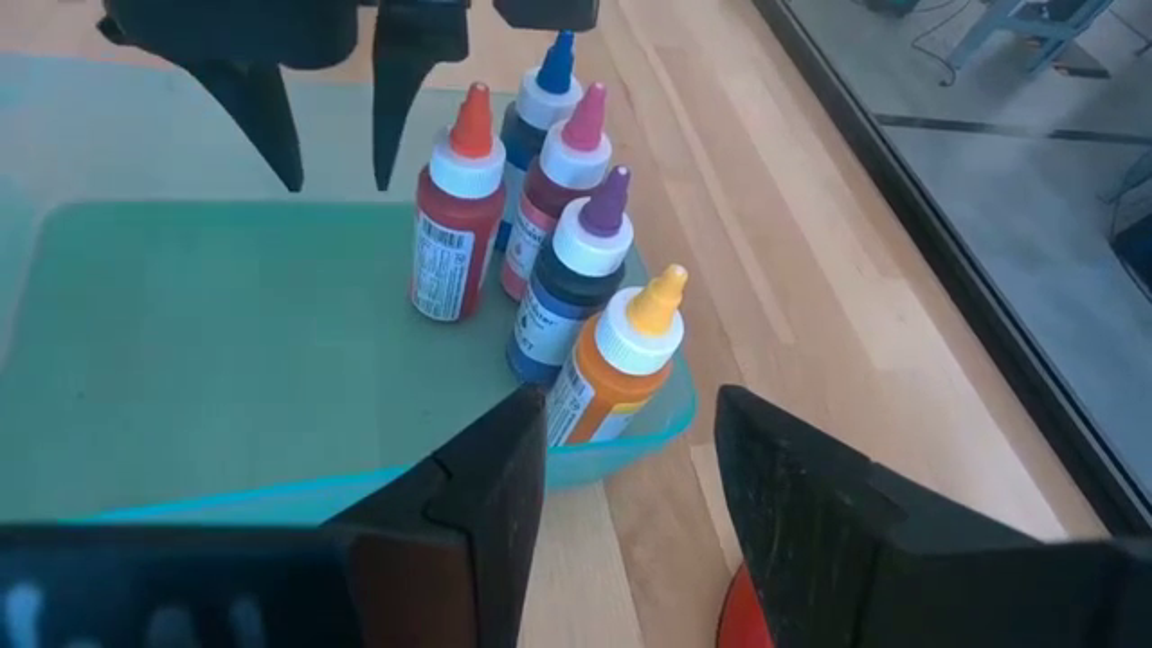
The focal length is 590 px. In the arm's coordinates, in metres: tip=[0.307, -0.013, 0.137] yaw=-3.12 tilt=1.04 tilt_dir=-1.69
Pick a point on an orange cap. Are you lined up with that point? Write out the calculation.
Orange cap: pixel (472, 126)
Where the gripper would land if lowered vertically: (505, 604)
Offset right in the picture ≈ -0.040 m
Offset up in the picture ≈ 0.129 m
Picture right, in the arm's axes = (cos(yaw), sin(yaw)) = (cos(-3.12), sin(-3.12)) = (-1.000, -0.022)
Picture up, in the arm's axes = (-sin(yaw), cos(yaw)) = (0.022, -1.000)
Move = offset right × picture right + offset up × picture up = -0.040 × (-1.000, -0.022) + 0.129 × (0.022, -1.000) = (0.043, -0.128) m
New position = tip + move = (0.307, -0.013) + (0.043, -0.128) = (0.350, -0.141) m
Distance to move = √(0.043² + (-0.128)²) = 0.135 m
Lined up (within 0.02 m)? 0.135 ≥ 0.02, so no
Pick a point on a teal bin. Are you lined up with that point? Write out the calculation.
Teal bin: pixel (216, 360)
Where the gripper would land if lowered vertically: (505, 604)
Offset right in the picture ≈ -0.130 m
Offset up in the picture ≈ 0.084 m
Picture right, in the arm's axes = (cos(yaw), sin(yaw)) = (cos(-3.12), sin(-3.12)) = (-1.000, -0.022)
Picture up, in the arm's axes = (-sin(yaw), cos(yaw)) = (0.022, -1.000)
Move = offset right × picture right + offset up × picture up = -0.130 × (-1.000, -0.022) + 0.084 × (0.022, -1.000) = (0.132, -0.081) m
New position = tip + move = (0.307, -0.013) + (0.132, -0.081) = (0.439, -0.094) m
Distance to move = √(0.132² + (-0.081)²) = 0.155 m
Lined up (within 0.02 m)? 0.155 ≥ 0.02, so no
